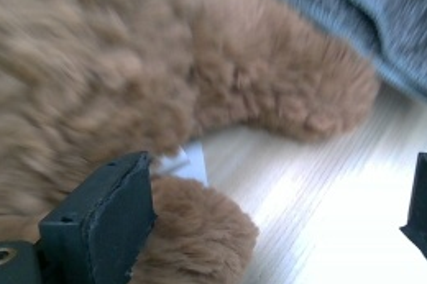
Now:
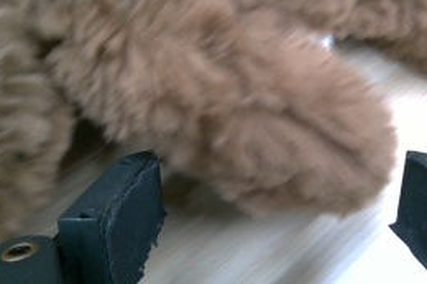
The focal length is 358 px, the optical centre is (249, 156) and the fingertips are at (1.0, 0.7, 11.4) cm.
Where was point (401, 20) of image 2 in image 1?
[248, 106]
